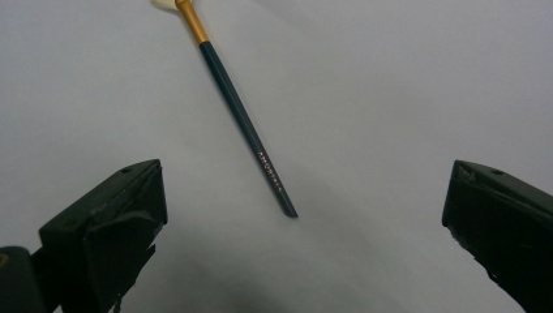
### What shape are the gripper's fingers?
They are chunky and block-like.

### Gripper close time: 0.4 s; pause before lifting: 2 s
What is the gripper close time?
0.4 s

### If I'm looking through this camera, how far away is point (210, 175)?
0.152 m.

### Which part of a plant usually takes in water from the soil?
The roots

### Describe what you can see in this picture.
A brush with a dark handle and a gold-coloured metal band lies on a plain pale grey surface, with its bristles partly cut off at the top edge. Two black gripper fingers reach in from the left and right sides.

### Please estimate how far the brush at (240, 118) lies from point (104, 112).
Best guess: 0.076 m.

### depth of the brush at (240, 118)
The camera is 0.155 m from the brush at (240, 118).

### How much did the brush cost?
I can't tell the brush's price from the photo.

